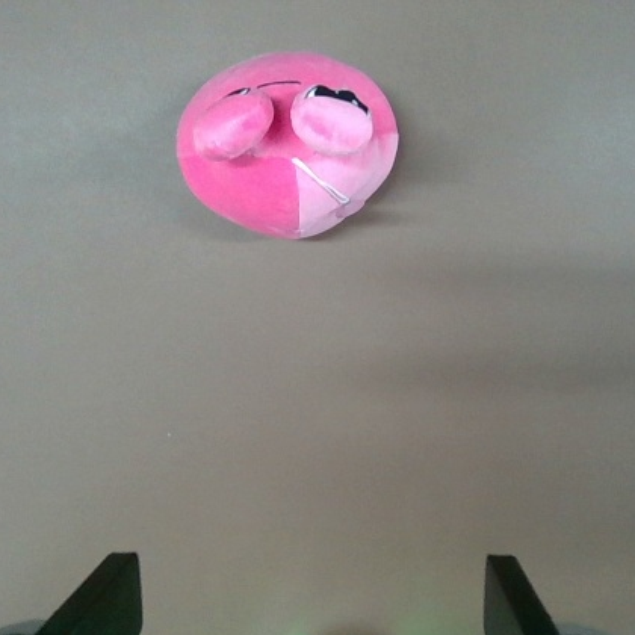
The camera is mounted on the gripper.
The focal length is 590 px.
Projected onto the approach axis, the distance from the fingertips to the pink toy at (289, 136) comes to 0.275 m.
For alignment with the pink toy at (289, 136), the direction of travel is left.
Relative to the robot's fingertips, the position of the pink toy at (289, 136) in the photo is higher.
